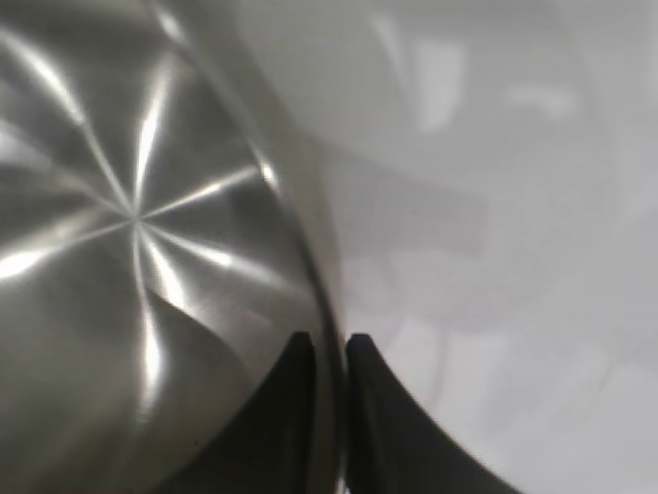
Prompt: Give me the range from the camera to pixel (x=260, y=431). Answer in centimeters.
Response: 8.0

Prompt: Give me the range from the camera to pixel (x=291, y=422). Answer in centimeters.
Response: 8.4

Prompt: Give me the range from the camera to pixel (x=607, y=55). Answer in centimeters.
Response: 16.5

